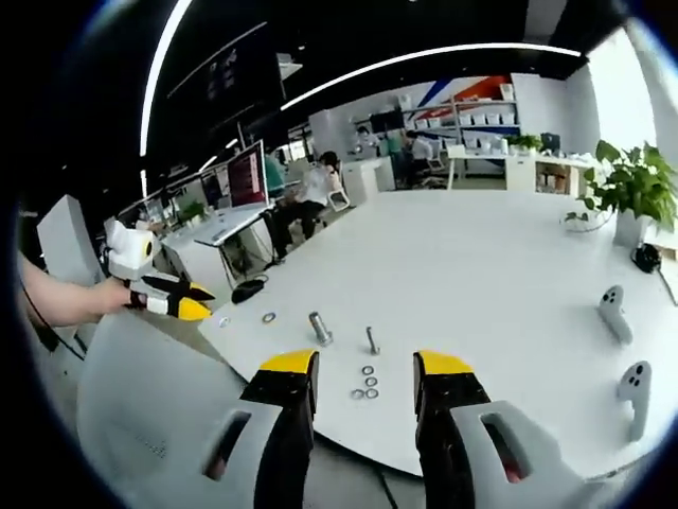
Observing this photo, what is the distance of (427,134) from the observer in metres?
4.395

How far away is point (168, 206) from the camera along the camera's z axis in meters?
3.301

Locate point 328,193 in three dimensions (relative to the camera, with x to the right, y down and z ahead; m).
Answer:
(-0.303, -0.647, 2.302)

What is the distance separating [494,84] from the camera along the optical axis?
295.5cm

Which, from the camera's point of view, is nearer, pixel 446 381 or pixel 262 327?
pixel 446 381

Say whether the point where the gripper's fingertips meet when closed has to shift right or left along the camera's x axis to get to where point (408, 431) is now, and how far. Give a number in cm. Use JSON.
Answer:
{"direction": "right", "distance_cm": 5.0}

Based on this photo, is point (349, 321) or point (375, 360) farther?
point (349, 321)

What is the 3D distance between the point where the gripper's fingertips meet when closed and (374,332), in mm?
262

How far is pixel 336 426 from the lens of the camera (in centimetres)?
22.9

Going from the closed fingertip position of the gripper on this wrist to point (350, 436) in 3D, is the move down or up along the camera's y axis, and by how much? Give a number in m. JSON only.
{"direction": "down", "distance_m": 0.173}

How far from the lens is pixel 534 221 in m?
0.585

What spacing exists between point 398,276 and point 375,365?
0.791 ft

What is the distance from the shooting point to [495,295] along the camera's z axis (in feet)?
1.217

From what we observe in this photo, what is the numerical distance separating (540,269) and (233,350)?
69.6 centimetres

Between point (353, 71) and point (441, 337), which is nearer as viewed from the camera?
point (441, 337)

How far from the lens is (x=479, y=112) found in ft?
11.385

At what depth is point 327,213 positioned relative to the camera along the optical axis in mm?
2274

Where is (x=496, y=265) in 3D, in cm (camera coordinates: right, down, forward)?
(31.9, 2.5, 44.7)

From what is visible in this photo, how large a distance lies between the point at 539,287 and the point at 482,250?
19.6 centimetres

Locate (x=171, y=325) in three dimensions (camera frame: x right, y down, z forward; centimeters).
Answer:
(-204.2, 76.9, 172.7)

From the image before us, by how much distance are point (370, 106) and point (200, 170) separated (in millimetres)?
4408

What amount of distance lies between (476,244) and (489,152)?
2.593 m

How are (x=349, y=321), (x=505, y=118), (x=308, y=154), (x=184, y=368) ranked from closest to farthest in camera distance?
(x=184, y=368) → (x=349, y=321) → (x=505, y=118) → (x=308, y=154)

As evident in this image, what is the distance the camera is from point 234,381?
32.3cm

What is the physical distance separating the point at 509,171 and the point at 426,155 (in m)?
1.988

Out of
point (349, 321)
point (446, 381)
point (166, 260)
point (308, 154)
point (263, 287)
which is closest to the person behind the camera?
point (446, 381)

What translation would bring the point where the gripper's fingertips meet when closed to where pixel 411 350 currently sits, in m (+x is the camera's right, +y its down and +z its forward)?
(0.073, 0.094, 0.193)
